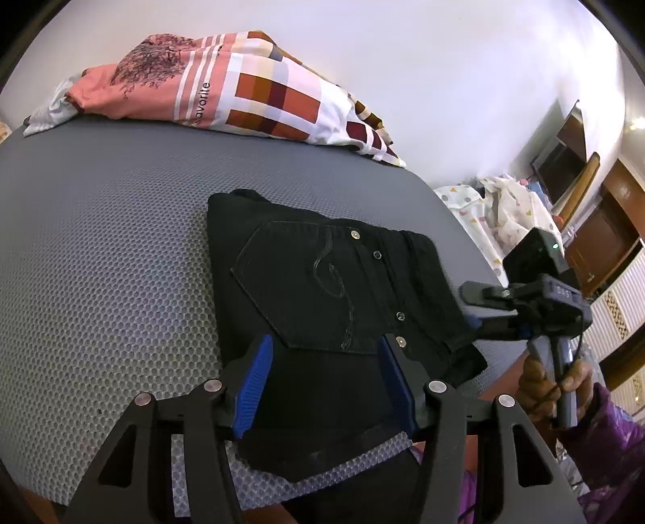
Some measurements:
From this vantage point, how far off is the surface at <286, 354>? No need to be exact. 6 inches
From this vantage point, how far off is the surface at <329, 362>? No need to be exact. 7 inches
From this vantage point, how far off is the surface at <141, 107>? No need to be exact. 10 inches
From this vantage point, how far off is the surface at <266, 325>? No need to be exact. 6 inches
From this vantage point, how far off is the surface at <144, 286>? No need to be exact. 6 inches
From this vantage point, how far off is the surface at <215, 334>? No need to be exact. 6 inches
